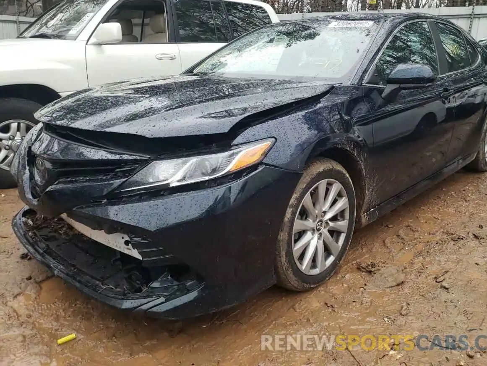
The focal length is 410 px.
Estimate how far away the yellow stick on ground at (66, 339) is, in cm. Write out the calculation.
Endpoints: (57, 343), (76, 334)
Real size ≈ 10.0 cm
Size in the image = √((76 - 57)² + (343 - 334)²) = 21 px
Distance = focal length · real size / size in the image = 410 · 10.0 / 21 = 195.2 cm
